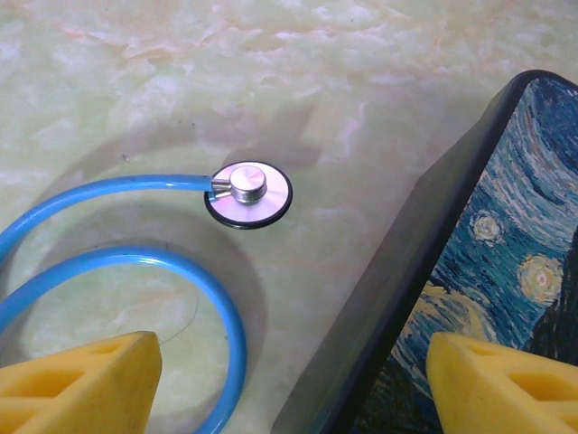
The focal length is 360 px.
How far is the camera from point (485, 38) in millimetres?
250

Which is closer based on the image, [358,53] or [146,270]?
[146,270]

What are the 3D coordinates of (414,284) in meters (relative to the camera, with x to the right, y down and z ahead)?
(0.035, 0.019, 0.099)

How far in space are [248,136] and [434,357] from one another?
15.6cm

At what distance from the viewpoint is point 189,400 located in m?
0.160

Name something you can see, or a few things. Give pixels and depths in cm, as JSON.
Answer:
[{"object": "blue stethoscope tube", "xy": [108, 261], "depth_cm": 17.1}]

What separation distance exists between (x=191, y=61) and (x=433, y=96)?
156 millimetres

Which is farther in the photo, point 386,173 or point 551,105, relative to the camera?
point 386,173

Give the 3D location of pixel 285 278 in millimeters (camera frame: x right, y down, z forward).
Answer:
(-2, 32, 183)

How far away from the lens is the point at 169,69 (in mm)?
217

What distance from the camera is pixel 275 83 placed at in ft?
0.725

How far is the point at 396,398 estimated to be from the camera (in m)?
0.090

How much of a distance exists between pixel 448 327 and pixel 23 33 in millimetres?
278

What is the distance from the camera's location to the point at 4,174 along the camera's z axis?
0.613 ft

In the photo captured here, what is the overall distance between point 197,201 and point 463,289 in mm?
137

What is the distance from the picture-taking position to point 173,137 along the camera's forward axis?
0.665ft

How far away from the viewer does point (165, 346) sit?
0.167 meters

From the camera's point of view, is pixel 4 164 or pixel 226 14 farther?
pixel 226 14
